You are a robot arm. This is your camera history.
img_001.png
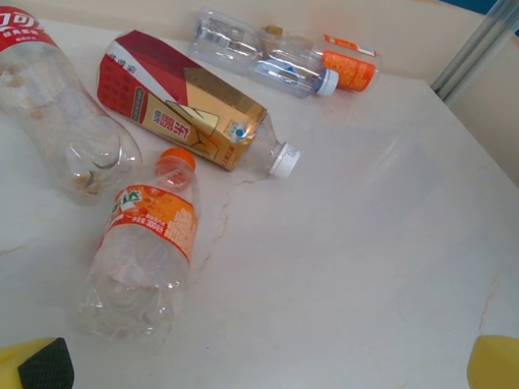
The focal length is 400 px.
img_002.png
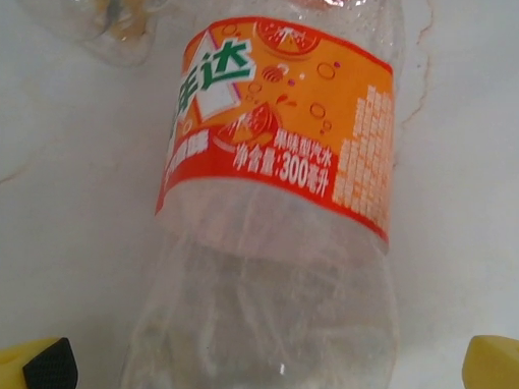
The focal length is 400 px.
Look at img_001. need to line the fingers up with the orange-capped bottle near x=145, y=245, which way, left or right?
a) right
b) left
b)
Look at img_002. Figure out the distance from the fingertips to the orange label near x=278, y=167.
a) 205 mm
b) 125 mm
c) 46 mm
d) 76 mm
c)
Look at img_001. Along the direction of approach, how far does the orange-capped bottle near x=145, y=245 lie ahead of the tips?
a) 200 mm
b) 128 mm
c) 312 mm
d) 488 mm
b)
